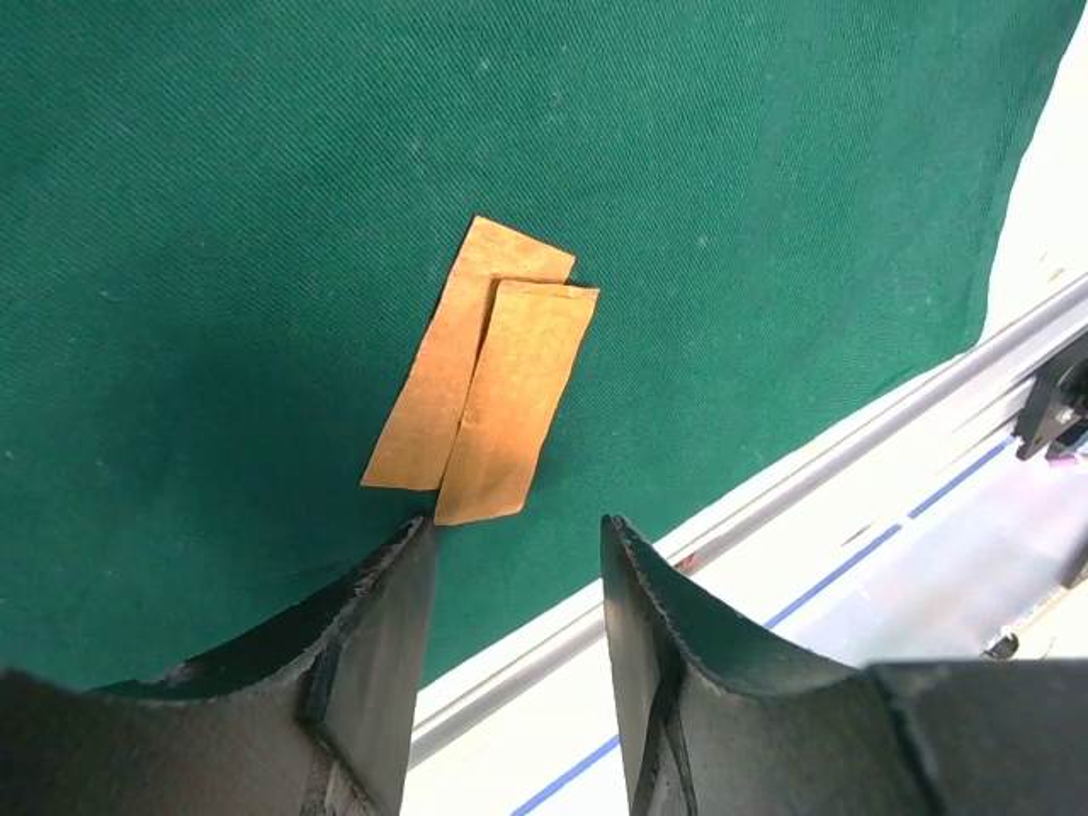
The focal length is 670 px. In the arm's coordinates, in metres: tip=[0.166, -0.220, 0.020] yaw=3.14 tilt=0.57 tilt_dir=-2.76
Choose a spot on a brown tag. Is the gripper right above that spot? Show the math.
Brown tag: at (538, 323)
Where the gripper would land: (496, 494)
Error right in the picture ≈ 0.011 m
Error up in the picture ≈ 0.042 m
Picture right, in the arm's axes = (cos(yaw), sin(yaw)) = (cos(3.14), sin(3.14)) = (-1.000, 0.002)
Picture up, in the arm's axes = (-sin(yaw), cos(yaw)) = (-0.002, -1.000)
Move = error right × picture right + error up × picture up = 0.011 × (-1.000, 0.002) + 0.042 × (-0.002, -1.000) = (-0.011, -0.042) m
Goal = tip + move = (0.166, -0.220) + (-0.011, -0.042) = (0.155, -0.262) m
Length of the move = √((-0.011)² + (-0.042)²) = 0.043 m
Lined up (within 0.02 m)? 0.043 ≥ 0.02, so no
